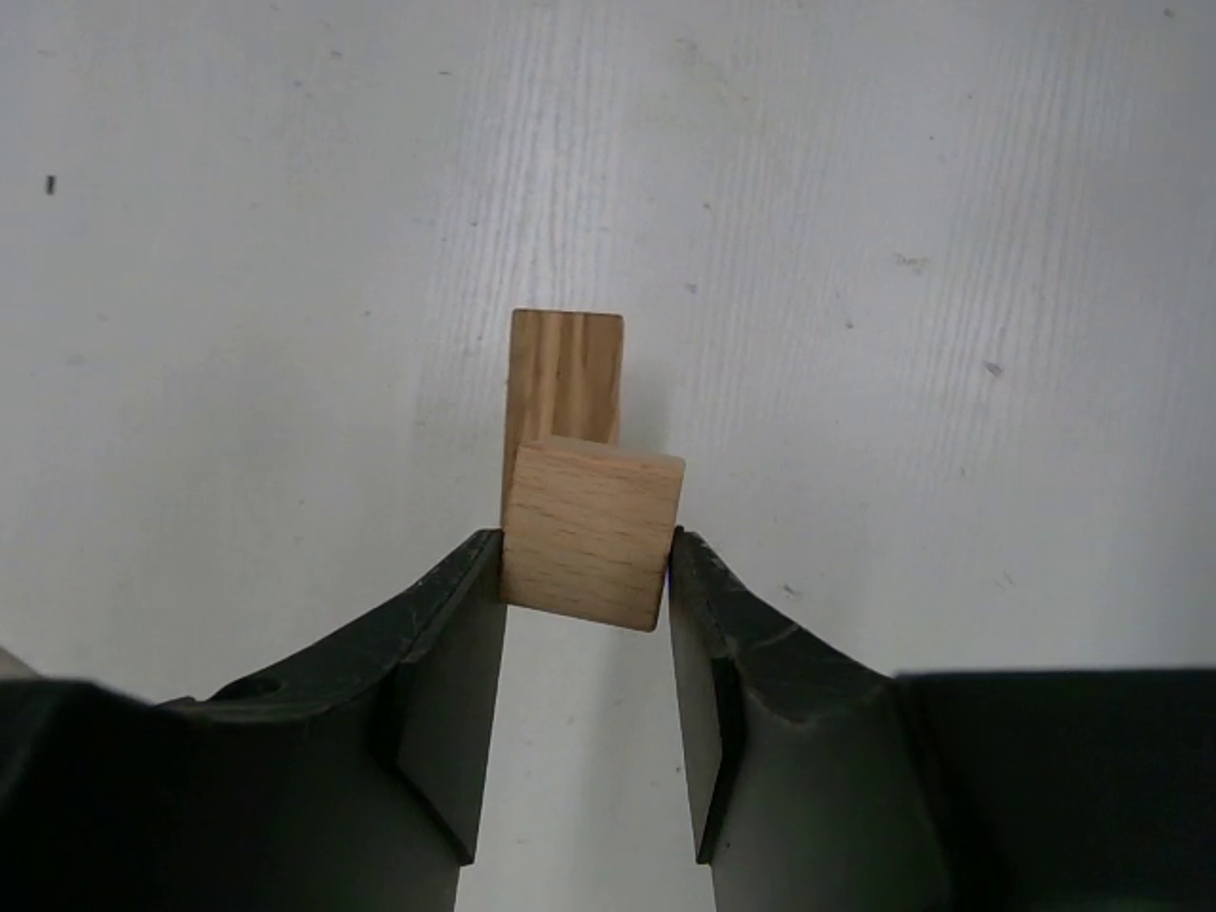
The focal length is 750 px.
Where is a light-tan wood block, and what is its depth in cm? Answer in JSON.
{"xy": [589, 523], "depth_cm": 13.1}
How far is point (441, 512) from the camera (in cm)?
30.5
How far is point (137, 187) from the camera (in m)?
0.30
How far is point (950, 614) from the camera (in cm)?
30.2
